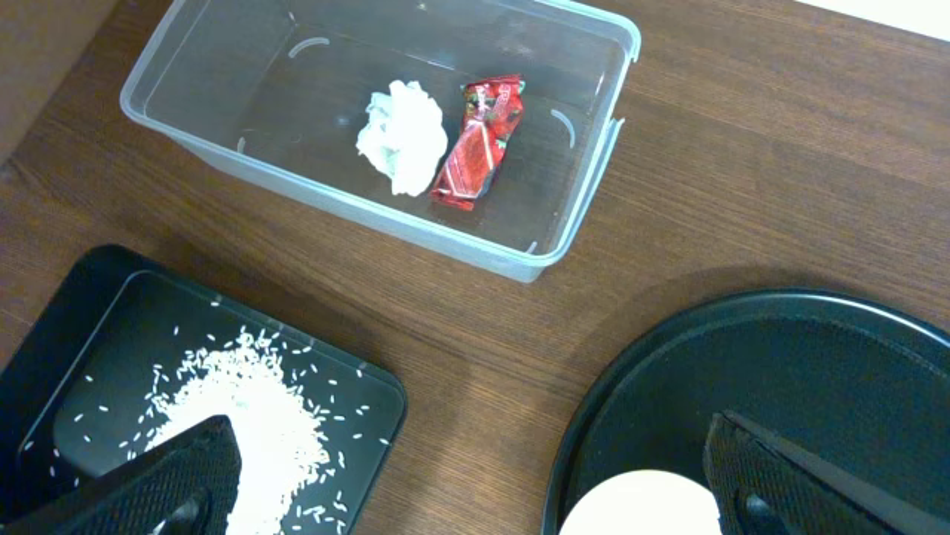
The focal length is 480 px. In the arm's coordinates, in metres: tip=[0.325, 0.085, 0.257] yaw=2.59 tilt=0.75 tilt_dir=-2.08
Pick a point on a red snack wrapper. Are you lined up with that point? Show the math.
Red snack wrapper: pixel (493, 95)
Going straight down, the gripper lands at: (488, 423)
Offset right in the image ≈ 0.005 m
Offset up in the image ≈ 0.255 m
Image right, in the arm's axes = (cos(yaw), sin(yaw)) = (cos(2.59), sin(2.59)) = (-0.852, 0.524)
Image up, in the arm's axes = (-sin(yaw), cos(yaw)) = (-0.524, -0.852)
Move = offset right · image right + offset up · image up = 0.005 · (-0.852, 0.524) + 0.255 · (-0.524, -0.852) = (-0.138, -0.215) m
Goal = tip + move = (0.325, 0.085) + (-0.138, -0.215) = (0.187, -0.130) m
Distance to move = √((-0.138)² + (-0.215)²) = 0.255 m
Lined up (within 0.02 m)? 0.255 ≥ 0.02, so no
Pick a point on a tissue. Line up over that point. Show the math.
Tissue: pixel (404, 140)
Going straight down, the gripper lands at: (488, 423)
Offset right in the image ≈ -0.064 m
Offset up in the image ≈ 0.207 m
Image right, in the arm's axes = (cos(yaw), sin(yaw)) = (cos(2.59), sin(2.59)) = (-0.852, 0.524)
Image up, in the arm's axes = (-sin(yaw), cos(yaw)) = (-0.524, -0.852)
Move = offset right · image right + offset up · image up = -0.064 · (-0.852, 0.524) + 0.207 · (-0.524, -0.852) = (-0.054, -0.210) m
Goal = tip + move = (0.325, 0.085) + (-0.054, -0.210) = (0.271, -0.125) m
Distance to move = √((-0.054)² + (-0.210)²) = 0.217 m
Lined up to begin with (within 0.02 m)? 0.217 ≥ 0.02, so no
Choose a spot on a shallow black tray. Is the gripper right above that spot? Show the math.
Shallow black tray: pixel (817, 361)
Going straight down, the gripper lands at: (488, 423)
Offset right in the image ≈ 0.241 m
Offset up in the image ≈ 0.043 m
Image right, in the arm's axes = (cos(yaw), sin(yaw)) = (cos(2.59), sin(2.59)) = (-0.852, 0.524)
Image up, in the arm's axes = (-sin(yaw), cos(yaw)) = (-0.524, -0.852)
Move = offset right · image right + offset up · image up = 0.241 · (-0.852, 0.524) + 0.043 · (-0.524, -0.852) = (-0.228, 0.090) m
Goal = tip + move = (0.325, 0.085) + (-0.228, 0.090) = (0.097, 0.175) m
Distance to move = √((-0.228)² + 0.090²) = 0.245 m
Lined up (within 0.02 m)? 0.245 ≥ 0.02, so no
